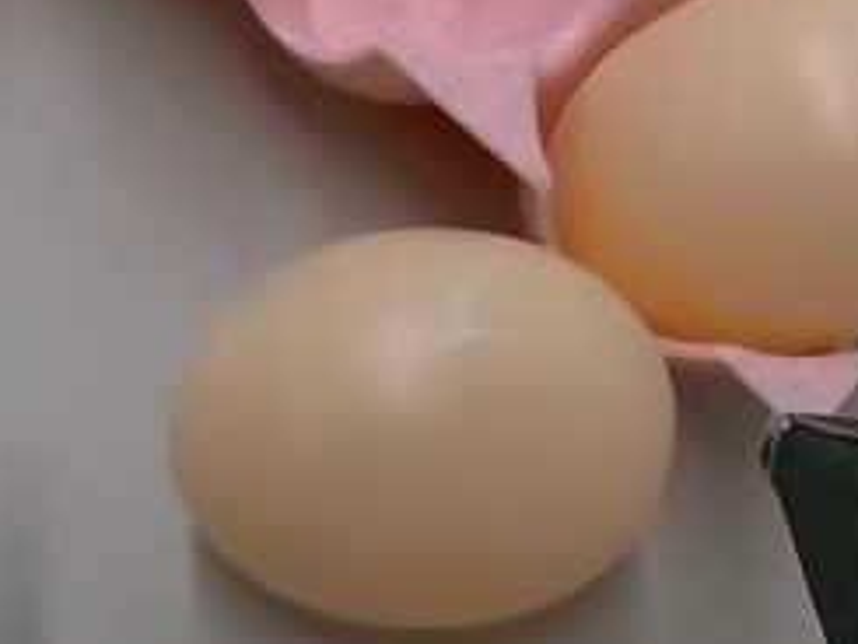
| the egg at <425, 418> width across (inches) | 1.8 |
